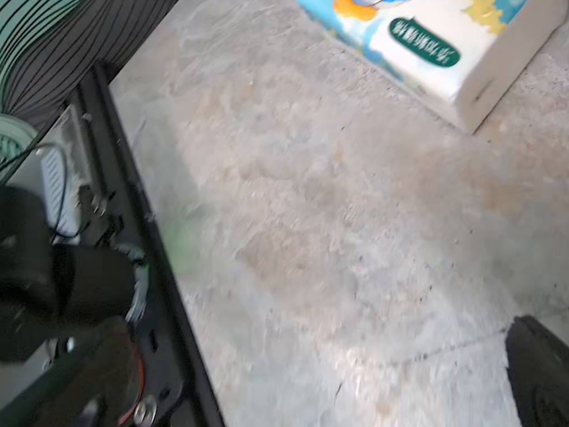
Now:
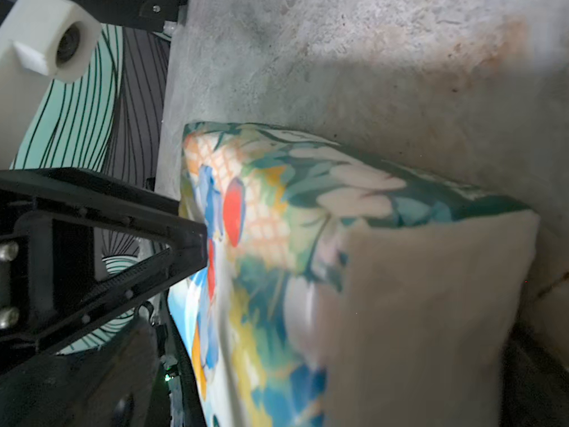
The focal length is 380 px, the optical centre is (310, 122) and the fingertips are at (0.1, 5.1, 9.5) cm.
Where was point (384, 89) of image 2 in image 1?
[556, 133]
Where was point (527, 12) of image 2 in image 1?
out of view
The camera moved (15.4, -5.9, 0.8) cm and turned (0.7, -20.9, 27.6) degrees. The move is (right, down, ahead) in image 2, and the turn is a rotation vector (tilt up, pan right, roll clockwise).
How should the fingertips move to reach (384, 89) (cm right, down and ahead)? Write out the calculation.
In image 1: (556, 133)
Lens distortion: small
Without the rotation = (556, 133) rotated by (-0.7, 20.9, -27.6) degrees = (786, -61)
Shift in x = 786 - 384 = 402 px
Pixels from centre = 786 - 310 = 476 px
Depth = (focal length * move right - pixels from centre * move ahead) / shift = (380 * 15.4 - 476 * 0.8) / 402 = (5852 - 380.8) / 402 = 5471.2 / 402 = 13.6 cm
Right of the camera = (x - centre x) * depth / focal length = (384 - 310) * 13.6 / 380 = 2.6 cm
Down from the camera = (y - centre y) * depth / focal length = (89 - 122) * 13.6 / 380 = -1.2 cm
Offset = (right, down, depth) - fingertips = (2.6, -1.2, 13.6) - (0.1, 5.1, 9.5) = (2.5, -6.3, 4.1) cm
Between the fingers? no
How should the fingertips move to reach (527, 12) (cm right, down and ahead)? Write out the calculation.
In image 1: out of view, so can't triangulate
Depth ~ 9.3 cm
Right of the camera ~ 5.3 cm
Down from the camera ~ -2.5 cm
Offset = (right, down, depth) - fingertips = (5.3, -2.5, 9.3) - (0.1, 5.1, 9.5) = (5.2, -7.6, -0.2) cm
Between the fingers? no
